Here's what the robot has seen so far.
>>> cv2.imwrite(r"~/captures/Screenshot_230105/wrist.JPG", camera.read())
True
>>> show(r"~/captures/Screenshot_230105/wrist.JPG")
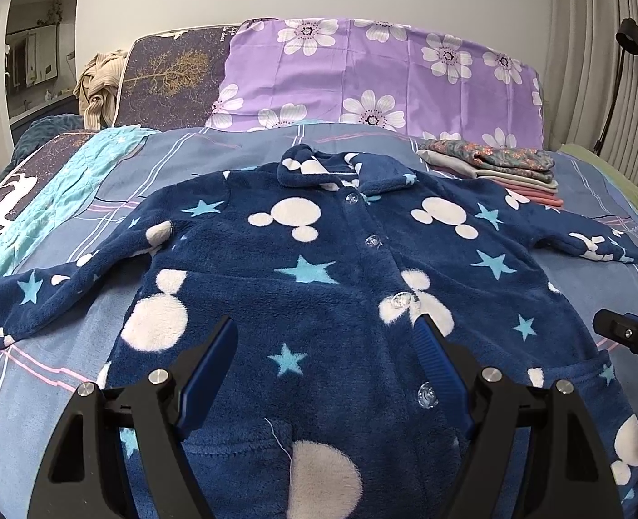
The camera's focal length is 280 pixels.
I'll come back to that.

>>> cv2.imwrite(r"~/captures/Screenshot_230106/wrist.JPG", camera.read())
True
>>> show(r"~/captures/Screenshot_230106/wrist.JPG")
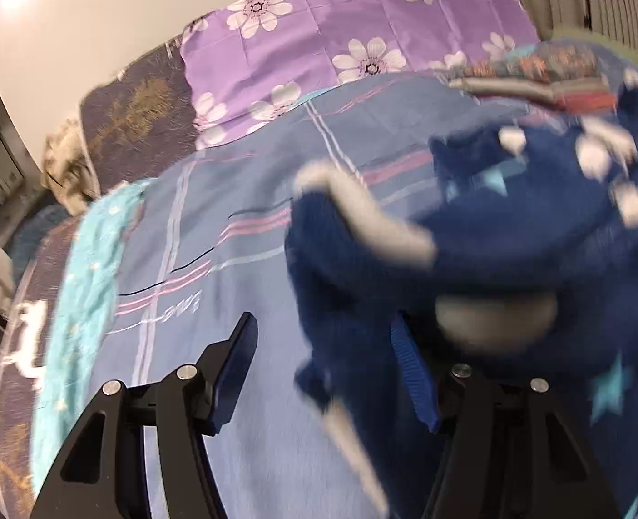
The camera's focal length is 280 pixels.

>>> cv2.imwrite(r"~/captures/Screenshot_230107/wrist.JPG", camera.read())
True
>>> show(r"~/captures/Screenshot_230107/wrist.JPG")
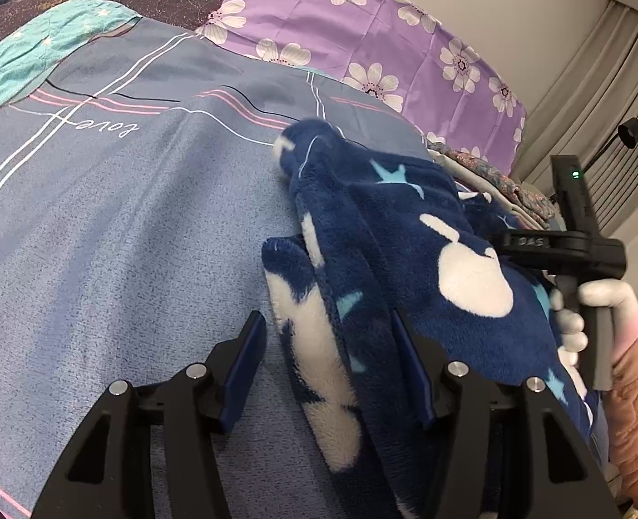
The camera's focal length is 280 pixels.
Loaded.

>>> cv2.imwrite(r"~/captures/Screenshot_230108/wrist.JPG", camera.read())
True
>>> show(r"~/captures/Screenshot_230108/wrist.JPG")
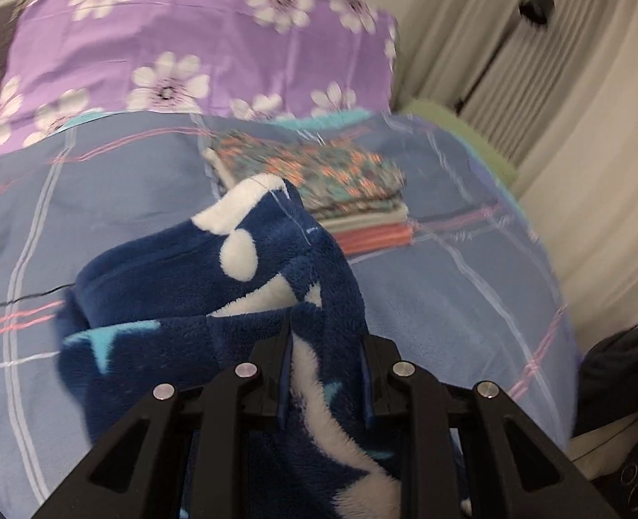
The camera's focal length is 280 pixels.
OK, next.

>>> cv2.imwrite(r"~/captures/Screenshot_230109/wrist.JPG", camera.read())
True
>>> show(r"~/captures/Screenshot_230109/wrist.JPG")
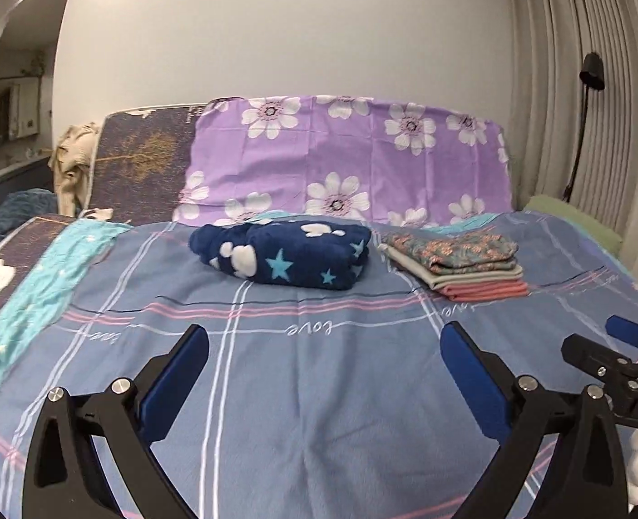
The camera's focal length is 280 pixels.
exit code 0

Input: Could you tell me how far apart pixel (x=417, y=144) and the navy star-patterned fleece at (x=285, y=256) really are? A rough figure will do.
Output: 88 cm.
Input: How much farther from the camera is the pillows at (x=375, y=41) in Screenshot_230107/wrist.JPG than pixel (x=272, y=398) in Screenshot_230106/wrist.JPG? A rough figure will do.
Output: 56 cm.
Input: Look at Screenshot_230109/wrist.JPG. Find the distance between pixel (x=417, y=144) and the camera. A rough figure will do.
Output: 106 cm.
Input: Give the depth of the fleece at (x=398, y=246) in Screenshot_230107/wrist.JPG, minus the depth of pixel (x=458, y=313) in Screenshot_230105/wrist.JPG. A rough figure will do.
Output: -7 cm.
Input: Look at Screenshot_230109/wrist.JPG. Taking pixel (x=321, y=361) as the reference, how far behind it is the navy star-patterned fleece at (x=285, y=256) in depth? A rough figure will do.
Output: 16 cm.
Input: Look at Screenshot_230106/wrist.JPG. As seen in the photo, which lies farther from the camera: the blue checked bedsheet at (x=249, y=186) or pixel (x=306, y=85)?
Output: Pixel (x=306, y=85).
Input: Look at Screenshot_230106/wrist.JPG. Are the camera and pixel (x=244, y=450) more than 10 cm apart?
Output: Yes.
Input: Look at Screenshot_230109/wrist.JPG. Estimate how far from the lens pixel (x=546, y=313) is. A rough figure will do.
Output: 39 cm.
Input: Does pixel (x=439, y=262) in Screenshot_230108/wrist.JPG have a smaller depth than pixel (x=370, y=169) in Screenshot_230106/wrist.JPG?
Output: No.
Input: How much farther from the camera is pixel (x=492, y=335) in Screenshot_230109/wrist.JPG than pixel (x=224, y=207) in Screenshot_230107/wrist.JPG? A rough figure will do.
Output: 21 cm.
